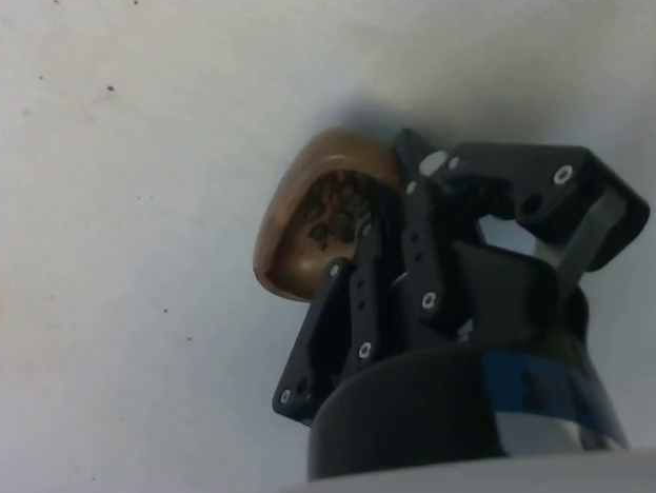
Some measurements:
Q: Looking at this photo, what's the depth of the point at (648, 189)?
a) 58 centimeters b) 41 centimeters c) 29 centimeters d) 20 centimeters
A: c
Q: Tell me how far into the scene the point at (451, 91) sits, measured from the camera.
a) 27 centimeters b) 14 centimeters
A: a
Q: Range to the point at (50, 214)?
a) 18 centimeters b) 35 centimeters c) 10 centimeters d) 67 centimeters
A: b
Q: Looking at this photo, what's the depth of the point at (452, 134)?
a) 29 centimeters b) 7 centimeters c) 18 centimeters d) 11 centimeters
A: a
